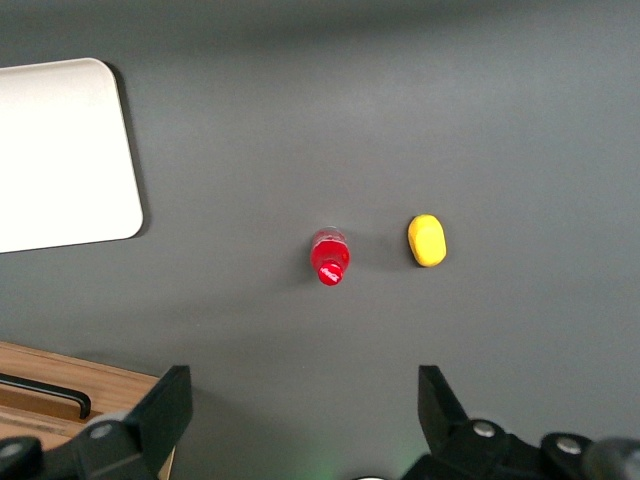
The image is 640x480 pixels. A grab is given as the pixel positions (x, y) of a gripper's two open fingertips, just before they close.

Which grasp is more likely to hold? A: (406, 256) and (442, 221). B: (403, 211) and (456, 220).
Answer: A

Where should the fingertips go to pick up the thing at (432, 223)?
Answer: [[402, 244], [446, 234]]

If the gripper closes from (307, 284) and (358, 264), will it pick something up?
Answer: Yes

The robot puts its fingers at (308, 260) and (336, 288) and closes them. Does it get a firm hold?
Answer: Yes

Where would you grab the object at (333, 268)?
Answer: [[309, 263], [350, 270]]

